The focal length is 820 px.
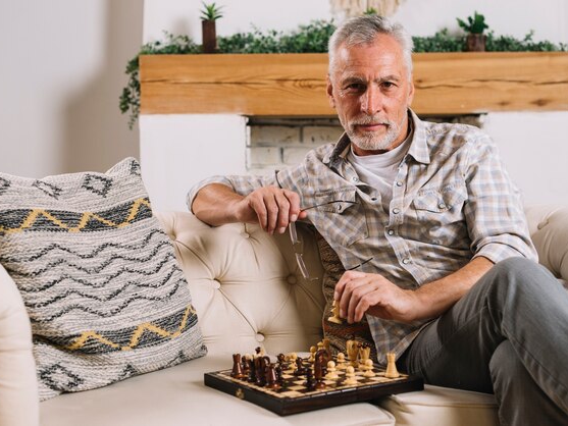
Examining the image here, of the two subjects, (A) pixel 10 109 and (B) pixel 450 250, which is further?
(A) pixel 10 109

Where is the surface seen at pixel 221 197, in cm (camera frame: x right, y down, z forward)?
(-15, -4, 192)

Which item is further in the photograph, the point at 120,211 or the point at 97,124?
the point at 97,124

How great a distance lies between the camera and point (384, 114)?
6.18 feet

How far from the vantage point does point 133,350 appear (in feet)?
5.07

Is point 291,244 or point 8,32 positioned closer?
point 291,244

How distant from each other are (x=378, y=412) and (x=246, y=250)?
0.64 m

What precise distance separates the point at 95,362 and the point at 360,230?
0.66 meters

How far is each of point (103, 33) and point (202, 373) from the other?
2906mm

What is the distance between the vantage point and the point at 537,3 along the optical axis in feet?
13.0

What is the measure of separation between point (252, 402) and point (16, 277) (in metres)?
0.48

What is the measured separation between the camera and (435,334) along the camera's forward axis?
1.61 meters

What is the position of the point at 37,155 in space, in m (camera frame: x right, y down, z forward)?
(-1.23, -0.29, 4.11)

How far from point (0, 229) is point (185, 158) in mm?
2344

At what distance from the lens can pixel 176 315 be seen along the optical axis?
5.43ft

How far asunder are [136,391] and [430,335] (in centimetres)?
59

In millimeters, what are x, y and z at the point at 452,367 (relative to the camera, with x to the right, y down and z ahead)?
(323, 296, 1572)

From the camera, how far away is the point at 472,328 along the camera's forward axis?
150 centimetres

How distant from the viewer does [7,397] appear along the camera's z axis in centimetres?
122

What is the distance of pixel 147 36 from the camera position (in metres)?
3.88

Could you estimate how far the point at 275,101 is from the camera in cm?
371
